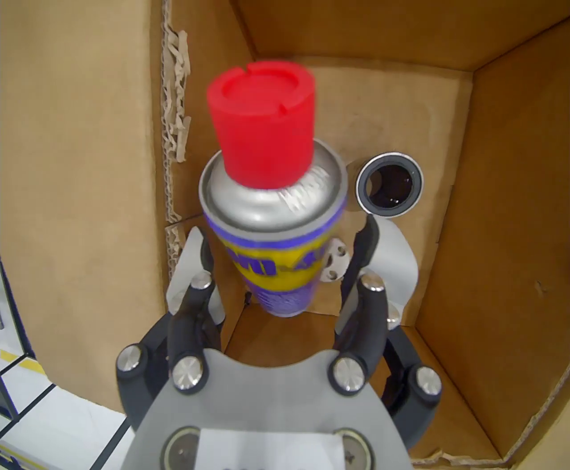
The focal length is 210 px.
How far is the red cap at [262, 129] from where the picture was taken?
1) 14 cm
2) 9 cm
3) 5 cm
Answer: 3
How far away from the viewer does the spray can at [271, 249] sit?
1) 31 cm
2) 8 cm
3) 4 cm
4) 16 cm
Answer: 2
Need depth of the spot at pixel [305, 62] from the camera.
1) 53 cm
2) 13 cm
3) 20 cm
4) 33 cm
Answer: 3
